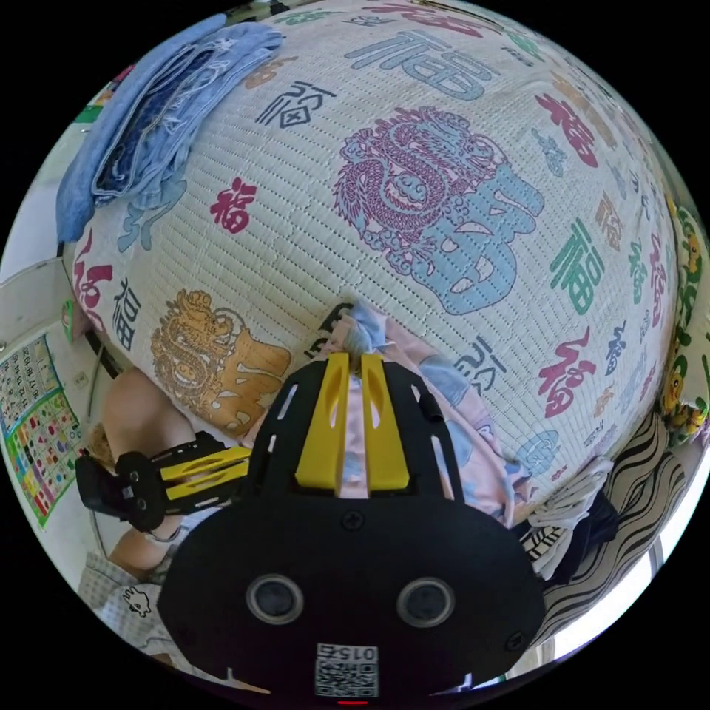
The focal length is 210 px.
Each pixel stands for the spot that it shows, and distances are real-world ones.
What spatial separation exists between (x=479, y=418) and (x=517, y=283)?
190 millimetres

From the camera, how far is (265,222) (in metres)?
0.185

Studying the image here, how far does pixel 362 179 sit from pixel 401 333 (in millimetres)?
172

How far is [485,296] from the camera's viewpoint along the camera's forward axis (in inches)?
7.89

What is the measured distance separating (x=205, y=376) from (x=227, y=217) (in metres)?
0.223

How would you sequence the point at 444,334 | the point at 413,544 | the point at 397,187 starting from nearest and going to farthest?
the point at 413,544 → the point at 397,187 → the point at 444,334

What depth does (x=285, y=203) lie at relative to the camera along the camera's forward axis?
176 mm

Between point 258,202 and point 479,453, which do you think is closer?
point 258,202

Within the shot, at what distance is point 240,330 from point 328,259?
0.139 metres

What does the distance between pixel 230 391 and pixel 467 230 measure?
0.369m

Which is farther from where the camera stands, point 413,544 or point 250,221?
point 250,221

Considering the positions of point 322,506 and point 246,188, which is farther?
point 246,188

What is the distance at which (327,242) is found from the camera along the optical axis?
193 mm

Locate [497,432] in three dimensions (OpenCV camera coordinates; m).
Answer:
(0.243, 0.115, 0.280)

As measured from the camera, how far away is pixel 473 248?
18.0 cm

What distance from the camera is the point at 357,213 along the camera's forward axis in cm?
17.8

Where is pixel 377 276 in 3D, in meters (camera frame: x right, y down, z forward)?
(0.029, -0.089, 0.204)

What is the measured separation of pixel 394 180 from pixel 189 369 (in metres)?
0.370

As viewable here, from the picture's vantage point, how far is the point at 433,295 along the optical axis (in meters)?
0.207

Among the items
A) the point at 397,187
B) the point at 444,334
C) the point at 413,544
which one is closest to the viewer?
the point at 413,544

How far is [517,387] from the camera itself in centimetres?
24.5

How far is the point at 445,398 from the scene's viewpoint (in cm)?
25.2

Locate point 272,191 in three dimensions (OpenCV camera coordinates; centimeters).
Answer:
(-8.4, -18.4, 17.0)
